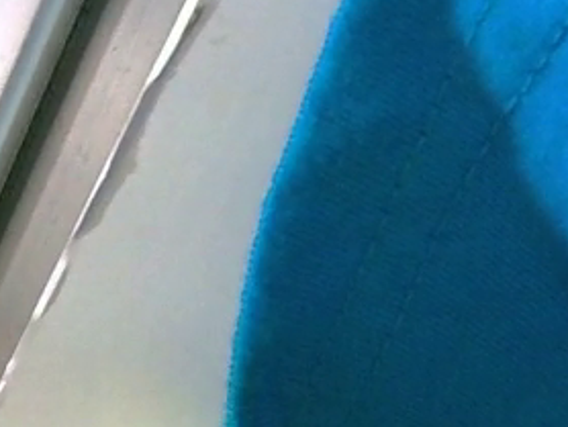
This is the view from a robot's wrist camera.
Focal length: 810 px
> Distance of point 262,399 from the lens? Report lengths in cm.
8.1 cm.
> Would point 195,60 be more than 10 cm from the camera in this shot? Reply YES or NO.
NO.
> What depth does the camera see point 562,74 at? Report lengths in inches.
3.2 in.
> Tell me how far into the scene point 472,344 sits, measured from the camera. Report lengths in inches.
3.4 in.
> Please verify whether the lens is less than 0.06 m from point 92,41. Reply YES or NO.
NO.
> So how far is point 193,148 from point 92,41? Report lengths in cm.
1.4 cm.
